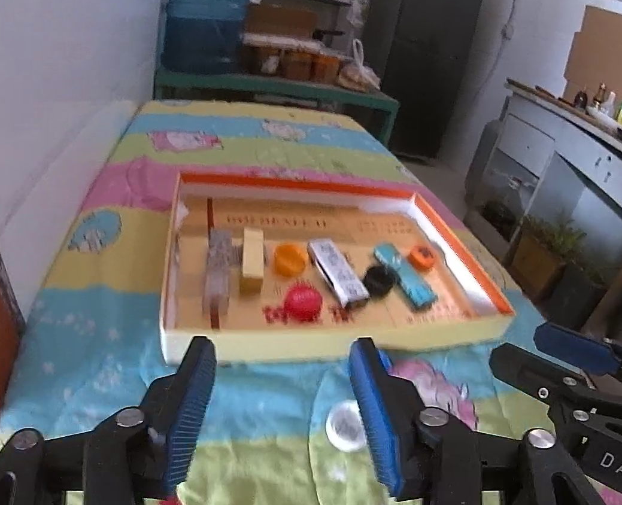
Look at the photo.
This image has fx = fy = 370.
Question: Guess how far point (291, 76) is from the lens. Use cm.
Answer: 112.6 centimeters

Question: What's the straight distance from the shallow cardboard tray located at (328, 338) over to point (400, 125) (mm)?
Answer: 2219 millimeters

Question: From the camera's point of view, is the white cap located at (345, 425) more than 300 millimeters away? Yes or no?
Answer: no

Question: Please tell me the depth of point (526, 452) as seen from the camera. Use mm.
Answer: 63 millimeters

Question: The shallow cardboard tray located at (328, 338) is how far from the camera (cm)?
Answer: 24.4 centimeters

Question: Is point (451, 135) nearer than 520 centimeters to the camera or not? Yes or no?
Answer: yes

